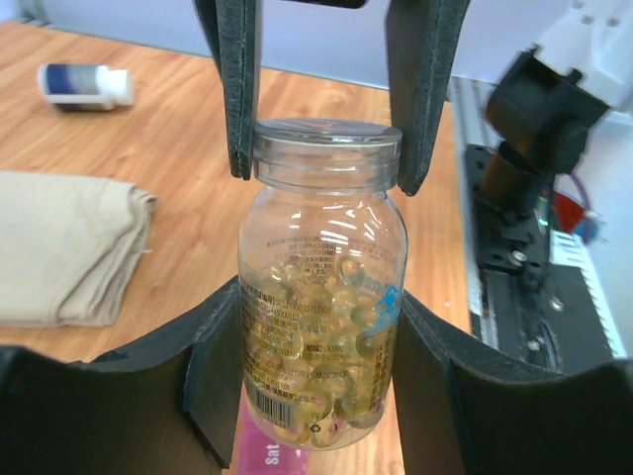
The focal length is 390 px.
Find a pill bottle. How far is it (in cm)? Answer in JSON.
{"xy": [323, 233], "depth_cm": 9.4}
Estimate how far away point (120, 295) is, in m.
0.297
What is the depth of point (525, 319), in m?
0.329
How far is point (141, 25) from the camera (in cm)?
66.3
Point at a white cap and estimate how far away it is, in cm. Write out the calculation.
Location: (120, 86)
Edge pixels: (119, 69), (119, 104)
Span in the image = 104 - 69 = 35 px
Real span ≈ 3.9 cm
Distance from the camera = focal length · real span / span in the image = 390 · 3.9 / 35 = 43.5 cm
